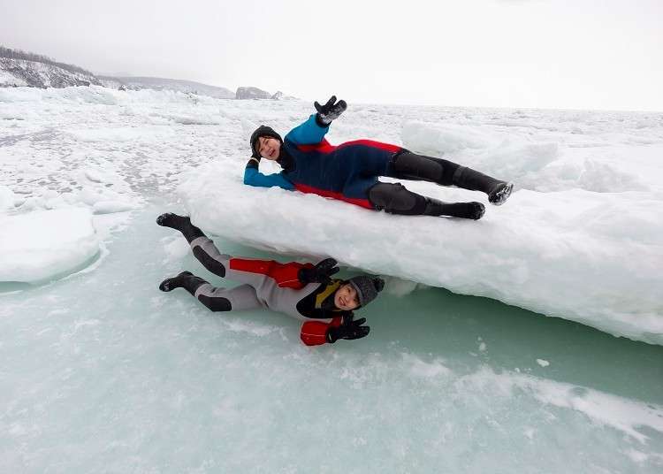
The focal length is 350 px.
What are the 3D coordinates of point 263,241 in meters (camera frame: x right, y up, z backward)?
(-0.42, -0.03, -2.19)

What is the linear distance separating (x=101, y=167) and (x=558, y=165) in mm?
5921

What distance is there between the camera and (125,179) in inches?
182

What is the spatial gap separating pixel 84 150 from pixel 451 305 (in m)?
6.63

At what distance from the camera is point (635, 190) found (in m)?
2.72

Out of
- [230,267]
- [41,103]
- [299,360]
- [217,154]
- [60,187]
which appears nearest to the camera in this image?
[299,360]

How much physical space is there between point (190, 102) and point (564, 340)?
2646cm

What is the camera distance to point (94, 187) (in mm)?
4094

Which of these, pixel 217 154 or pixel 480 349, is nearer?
pixel 480 349

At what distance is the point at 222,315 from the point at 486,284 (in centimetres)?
148

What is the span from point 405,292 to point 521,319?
662 mm

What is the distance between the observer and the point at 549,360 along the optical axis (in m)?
1.71

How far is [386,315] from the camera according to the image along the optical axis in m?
2.05

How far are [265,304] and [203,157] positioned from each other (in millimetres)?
4781

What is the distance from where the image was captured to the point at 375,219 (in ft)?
6.27

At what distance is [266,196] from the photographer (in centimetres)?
221

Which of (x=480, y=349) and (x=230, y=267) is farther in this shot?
(x=230, y=267)

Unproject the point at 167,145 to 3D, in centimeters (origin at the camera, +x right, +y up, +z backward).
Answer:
(-337, 188, -714)

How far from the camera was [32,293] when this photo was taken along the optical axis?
2.24 meters

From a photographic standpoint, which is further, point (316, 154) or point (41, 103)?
point (41, 103)

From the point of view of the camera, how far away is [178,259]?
2668 mm

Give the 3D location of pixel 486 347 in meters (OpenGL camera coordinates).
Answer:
(0.80, -0.57, -1.79)

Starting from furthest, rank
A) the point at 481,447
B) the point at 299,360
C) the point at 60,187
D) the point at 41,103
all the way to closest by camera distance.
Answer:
the point at 41,103 > the point at 60,187 > the point at 299,360 > the point at 481,447
